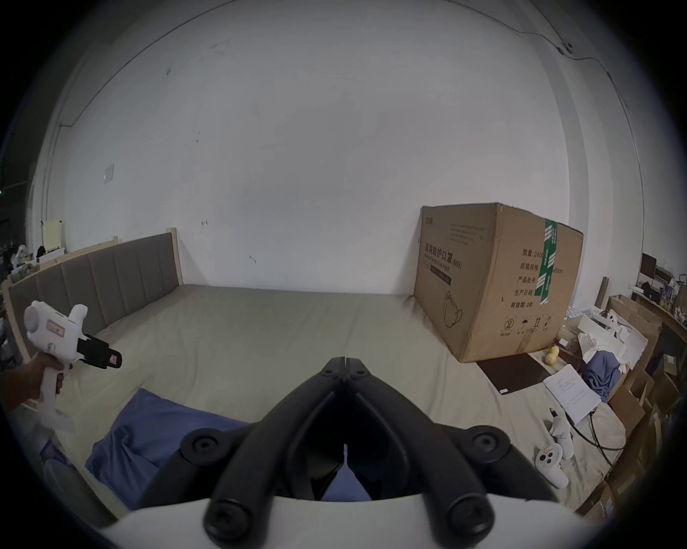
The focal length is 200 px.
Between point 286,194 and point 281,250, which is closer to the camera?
point 286,194

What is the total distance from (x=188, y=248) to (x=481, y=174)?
188.1cm

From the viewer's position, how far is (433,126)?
0.86m

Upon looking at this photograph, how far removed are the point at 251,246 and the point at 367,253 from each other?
65.1 cm

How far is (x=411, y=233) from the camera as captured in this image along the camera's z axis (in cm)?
104.8

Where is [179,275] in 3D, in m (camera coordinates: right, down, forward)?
(-1.111, 0.005, 1.090)

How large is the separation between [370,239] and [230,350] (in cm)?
82.9

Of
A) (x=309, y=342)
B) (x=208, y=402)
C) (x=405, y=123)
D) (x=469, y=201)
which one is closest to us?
(x=208, y=402)

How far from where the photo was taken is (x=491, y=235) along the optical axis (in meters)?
0.45

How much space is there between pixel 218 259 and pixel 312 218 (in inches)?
24.92

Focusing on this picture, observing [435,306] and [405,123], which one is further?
[405,123]

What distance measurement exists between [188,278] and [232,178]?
0.73 m

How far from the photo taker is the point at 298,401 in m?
0.07

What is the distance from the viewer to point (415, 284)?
3.666ft

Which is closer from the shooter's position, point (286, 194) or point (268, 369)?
point (268, 369)

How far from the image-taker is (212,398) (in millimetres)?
368

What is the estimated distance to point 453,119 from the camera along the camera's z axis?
831 mm

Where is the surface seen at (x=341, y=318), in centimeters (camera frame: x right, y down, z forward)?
(-0.8, 18.1, 82.3)

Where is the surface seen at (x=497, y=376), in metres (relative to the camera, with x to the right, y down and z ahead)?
(0.474, 0.311, 0.455)

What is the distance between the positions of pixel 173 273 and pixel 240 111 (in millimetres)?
1094

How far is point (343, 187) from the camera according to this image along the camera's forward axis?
984 mm

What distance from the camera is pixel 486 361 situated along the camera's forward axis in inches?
21.03

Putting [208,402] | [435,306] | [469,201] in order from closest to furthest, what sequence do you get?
[208,402]
[435,306]
[469,201]
